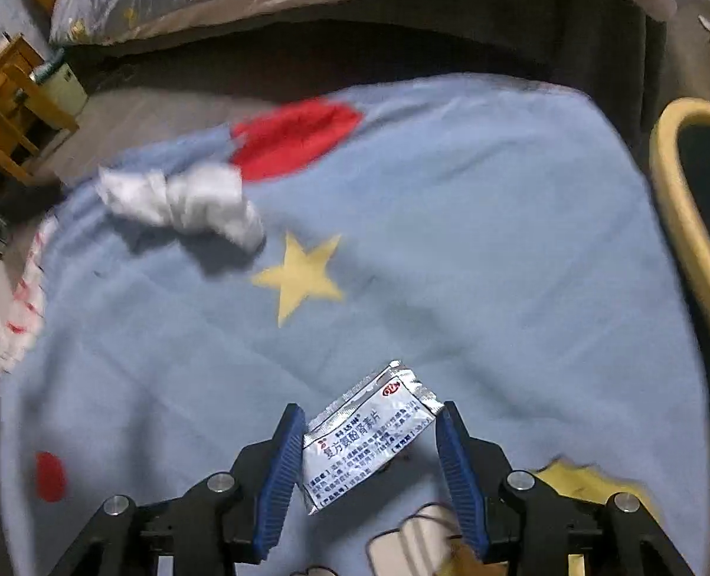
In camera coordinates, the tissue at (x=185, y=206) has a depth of 7 inches.
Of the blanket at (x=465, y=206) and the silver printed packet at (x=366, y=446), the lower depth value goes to the silver printed packet.
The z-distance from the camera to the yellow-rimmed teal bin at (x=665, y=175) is 6 inches.
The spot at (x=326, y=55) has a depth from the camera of 27 inches.
